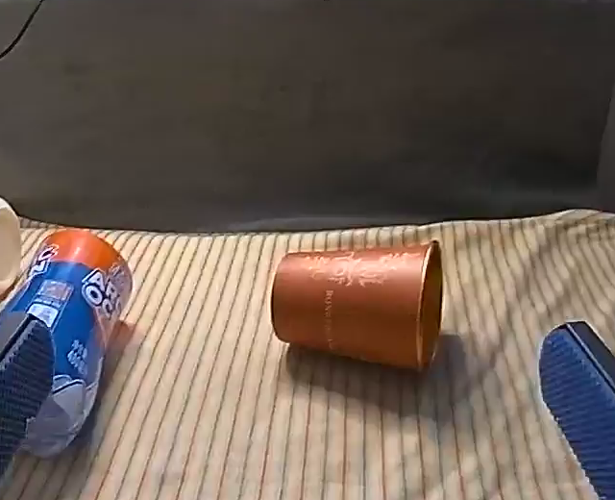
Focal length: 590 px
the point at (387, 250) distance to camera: 311 mm
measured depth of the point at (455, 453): 270 mm
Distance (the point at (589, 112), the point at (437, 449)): 334 mm
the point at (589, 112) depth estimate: 460 mm
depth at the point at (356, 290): 300 mm
